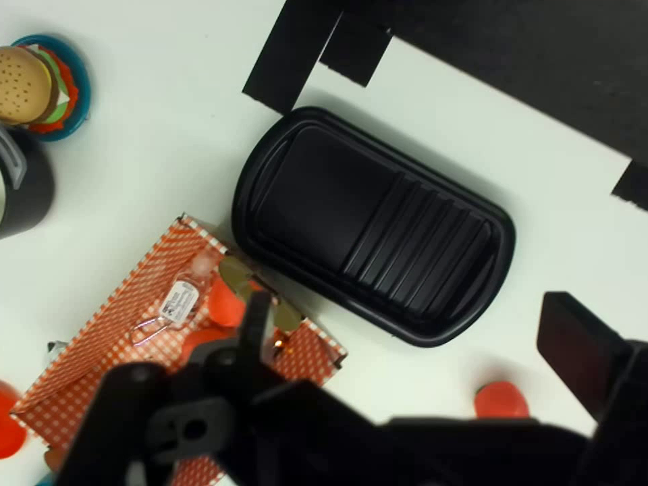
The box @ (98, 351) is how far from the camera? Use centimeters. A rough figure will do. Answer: That's 49 cm.
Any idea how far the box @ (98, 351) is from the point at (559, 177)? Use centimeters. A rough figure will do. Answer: Around 47 cm, point to point.
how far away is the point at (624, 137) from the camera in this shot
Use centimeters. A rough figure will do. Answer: Its depth is about 118 cm.
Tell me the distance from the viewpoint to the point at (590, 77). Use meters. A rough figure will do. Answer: Maybe 1.15 m.
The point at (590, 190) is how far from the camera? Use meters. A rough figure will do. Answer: I'd estimate 0.46 m.
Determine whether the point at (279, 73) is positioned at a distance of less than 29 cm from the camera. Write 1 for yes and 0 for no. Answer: 0
